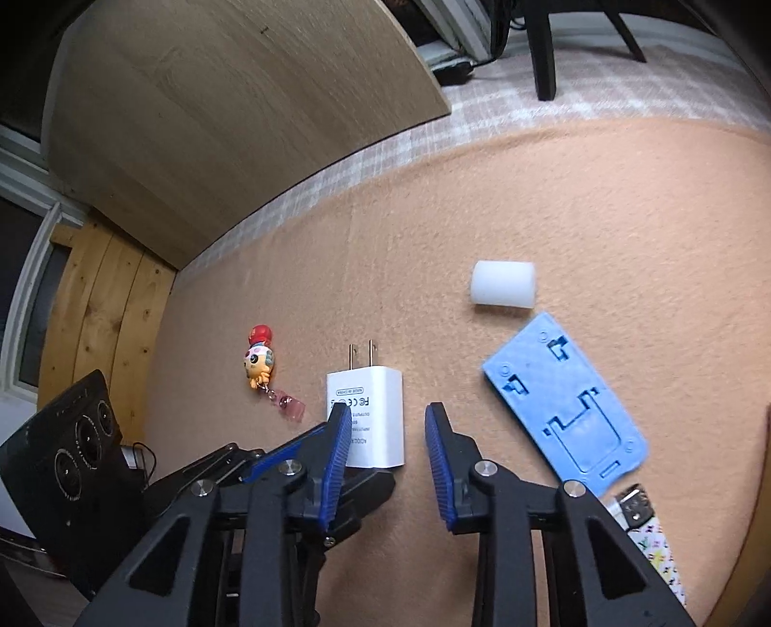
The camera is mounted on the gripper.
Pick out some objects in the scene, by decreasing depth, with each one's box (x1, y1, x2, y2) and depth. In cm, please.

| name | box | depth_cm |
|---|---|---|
| cartoon figure keychain | [244, 325, 305, 422] | 19.9 |
| white USB charger | [326, 340, 404, 468] | 13.1 |
| white plastic cylinder | [470, 260, 536, 309] | 12.1 |
| blue plastic bracket | [482, 313, 648, 497] | 9.2 |

